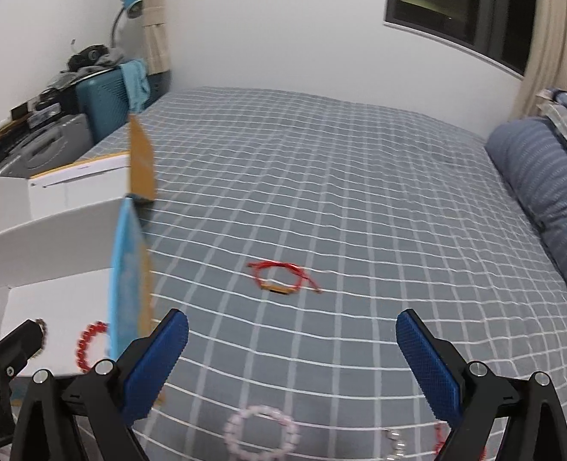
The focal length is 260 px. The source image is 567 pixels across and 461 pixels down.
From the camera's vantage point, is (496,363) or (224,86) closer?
(496,363)

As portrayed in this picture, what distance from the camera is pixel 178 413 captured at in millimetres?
214

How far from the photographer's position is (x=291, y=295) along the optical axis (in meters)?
0.346

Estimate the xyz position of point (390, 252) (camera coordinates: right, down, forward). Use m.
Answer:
(0.184, 0.037, 0.426)

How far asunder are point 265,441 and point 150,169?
0.487 meters

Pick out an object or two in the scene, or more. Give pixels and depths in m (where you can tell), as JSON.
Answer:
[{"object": "pink bead bracelet", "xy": [260, 434]}, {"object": "bedcover", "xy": [373, 201], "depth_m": 0.551}, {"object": "box", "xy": [48, 226]}]

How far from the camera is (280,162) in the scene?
0.655 m

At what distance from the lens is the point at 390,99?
0.964 meters

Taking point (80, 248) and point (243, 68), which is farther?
point (243, 68)

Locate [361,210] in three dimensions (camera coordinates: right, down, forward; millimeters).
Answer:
(158, -41, 519)

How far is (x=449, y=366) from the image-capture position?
64 mm

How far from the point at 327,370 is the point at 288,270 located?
0.158 metres

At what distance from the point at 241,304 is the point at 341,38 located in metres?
1.061

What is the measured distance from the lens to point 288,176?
60.3 centimetres

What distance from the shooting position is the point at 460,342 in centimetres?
28.3

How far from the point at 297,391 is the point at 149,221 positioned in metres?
0.389

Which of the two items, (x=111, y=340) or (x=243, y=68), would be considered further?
(x=243, y=68)

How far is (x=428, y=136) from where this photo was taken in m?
0.834
